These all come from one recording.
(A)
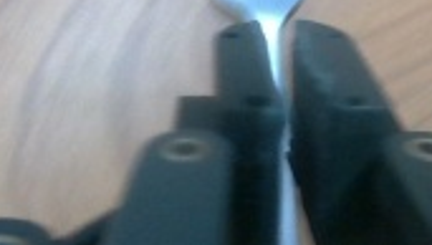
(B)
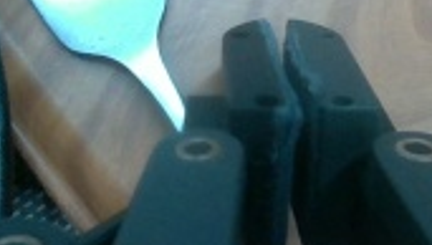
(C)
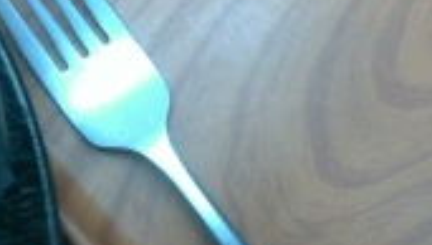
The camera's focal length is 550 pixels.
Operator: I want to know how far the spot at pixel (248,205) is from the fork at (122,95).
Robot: Best guess: 40 mm.
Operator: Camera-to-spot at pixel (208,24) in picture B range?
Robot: Looks like 110 mm.
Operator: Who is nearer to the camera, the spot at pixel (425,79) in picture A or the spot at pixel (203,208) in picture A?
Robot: The spot at pixel (203,208) in picture A, it seems.
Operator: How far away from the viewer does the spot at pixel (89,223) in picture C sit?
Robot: Roughly 123 mm.
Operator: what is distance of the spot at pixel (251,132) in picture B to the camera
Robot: Roughly 82 mm.
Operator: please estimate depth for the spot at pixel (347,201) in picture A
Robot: Close to 85 mm.
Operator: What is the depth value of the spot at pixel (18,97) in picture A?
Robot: Estimated at 122 mm.
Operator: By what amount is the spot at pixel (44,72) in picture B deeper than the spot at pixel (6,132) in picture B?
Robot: 21 mm farther.
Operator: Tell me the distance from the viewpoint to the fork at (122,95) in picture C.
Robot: That's 131 mm.
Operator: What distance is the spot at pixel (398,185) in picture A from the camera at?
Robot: Close to 72 mm.
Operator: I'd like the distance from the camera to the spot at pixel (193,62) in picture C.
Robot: The spot at pixel (193,62) in picture C sits about 136 mm away.
